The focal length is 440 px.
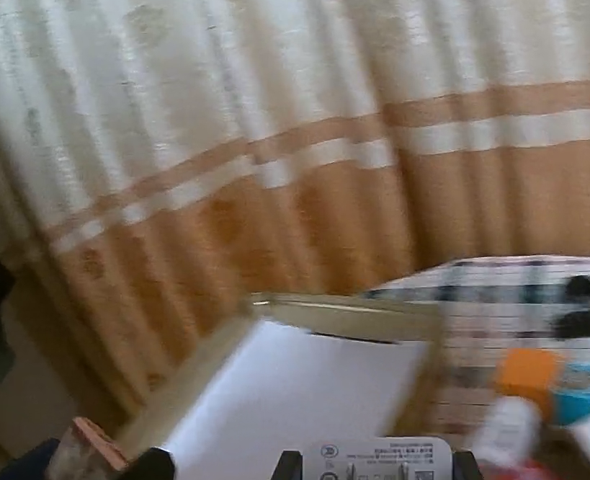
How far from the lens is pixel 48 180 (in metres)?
0.856

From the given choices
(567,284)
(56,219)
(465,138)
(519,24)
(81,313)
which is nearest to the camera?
(567,284)

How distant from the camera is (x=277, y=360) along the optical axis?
390 millimetres

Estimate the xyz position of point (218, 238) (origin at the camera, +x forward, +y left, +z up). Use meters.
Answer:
(0.711, 0.123, 0.006)

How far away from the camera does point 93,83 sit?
678 mm

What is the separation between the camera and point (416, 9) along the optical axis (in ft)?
1.357

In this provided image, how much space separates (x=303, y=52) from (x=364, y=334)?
1.279 feet

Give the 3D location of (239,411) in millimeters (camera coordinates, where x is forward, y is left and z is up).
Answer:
(345, 49, -138)

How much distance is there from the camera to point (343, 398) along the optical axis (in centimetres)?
32.5

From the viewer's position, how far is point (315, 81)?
1.884 ft

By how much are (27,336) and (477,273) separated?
4.276ft

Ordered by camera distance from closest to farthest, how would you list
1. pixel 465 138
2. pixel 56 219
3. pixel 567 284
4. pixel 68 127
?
pixel 567 284 → pixel 465 138 → pixel 68 127 → pixel 56 219

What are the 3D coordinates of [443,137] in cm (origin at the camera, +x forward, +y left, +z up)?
(46.5, -15.7, 11.9)

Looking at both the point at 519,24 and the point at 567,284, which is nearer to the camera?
the point at 567,284

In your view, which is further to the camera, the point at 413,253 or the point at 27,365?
the point at 27,365

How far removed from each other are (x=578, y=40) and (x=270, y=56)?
0.365 metres

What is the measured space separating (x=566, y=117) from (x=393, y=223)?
0.243 m

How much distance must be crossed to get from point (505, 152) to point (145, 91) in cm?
49.9

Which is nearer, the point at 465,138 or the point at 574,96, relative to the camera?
the point at 574,96

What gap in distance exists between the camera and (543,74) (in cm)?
37.0

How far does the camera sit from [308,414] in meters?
0.320

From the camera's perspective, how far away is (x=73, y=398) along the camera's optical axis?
1275mm

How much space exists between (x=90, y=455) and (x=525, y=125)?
1.456 ft
